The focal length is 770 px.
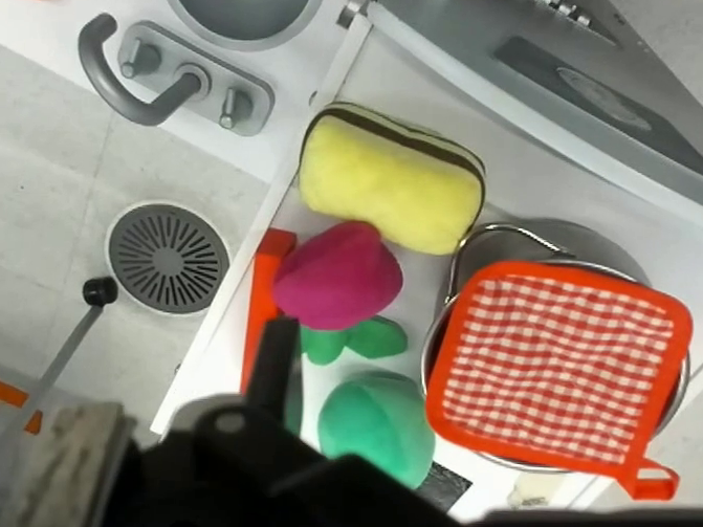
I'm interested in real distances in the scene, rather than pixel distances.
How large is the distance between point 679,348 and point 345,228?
0.159 m

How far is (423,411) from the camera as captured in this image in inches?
15.98

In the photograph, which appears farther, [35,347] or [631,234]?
[35,347]

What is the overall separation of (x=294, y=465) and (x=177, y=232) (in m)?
1.268

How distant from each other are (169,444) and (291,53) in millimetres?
660

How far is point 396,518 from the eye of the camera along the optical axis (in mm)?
87

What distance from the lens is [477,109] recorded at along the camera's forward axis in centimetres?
36.7

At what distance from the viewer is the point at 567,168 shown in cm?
37.3

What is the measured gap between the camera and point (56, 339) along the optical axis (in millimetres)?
1548

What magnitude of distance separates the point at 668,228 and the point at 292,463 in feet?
1.063

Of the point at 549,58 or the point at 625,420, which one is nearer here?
the point at 625,420

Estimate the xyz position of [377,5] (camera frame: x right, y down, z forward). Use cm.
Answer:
(1.2, -11.3, 33.5)

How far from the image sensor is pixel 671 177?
33.9cm

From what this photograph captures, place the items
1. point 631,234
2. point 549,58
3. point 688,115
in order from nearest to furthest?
point 631,234
point 549,58
point 688,115

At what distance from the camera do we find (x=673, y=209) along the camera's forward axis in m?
0.328

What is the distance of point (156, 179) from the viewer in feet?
4.344

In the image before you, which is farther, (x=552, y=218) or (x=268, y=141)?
(x=268, y=141)

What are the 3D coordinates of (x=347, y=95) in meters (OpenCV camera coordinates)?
(-0.002, -0.081, 0.369)

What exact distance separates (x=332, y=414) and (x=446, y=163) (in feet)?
0.493

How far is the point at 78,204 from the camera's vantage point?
138.2 cm

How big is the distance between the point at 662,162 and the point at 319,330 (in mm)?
188

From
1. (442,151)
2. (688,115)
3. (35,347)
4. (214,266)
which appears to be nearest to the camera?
(442,151)

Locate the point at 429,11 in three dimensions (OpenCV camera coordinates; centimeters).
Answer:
(3.8, -12.3, 37.2)
